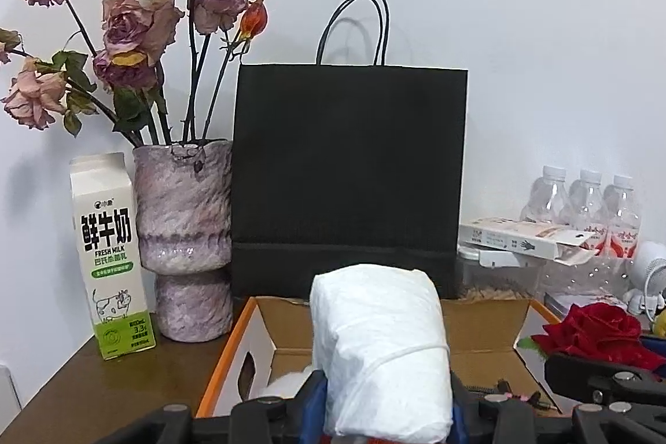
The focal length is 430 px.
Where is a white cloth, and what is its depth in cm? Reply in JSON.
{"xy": [381, 349], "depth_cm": 12.4}
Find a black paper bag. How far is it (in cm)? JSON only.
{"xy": [349, 159], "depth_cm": 45.0}
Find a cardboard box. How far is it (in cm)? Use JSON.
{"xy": [268, 344], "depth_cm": 46.9}
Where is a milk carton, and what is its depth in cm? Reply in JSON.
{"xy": [101, 187], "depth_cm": 39.1}
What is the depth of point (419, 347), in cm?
12.6
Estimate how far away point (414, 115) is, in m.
0.435
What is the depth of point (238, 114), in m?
0.428
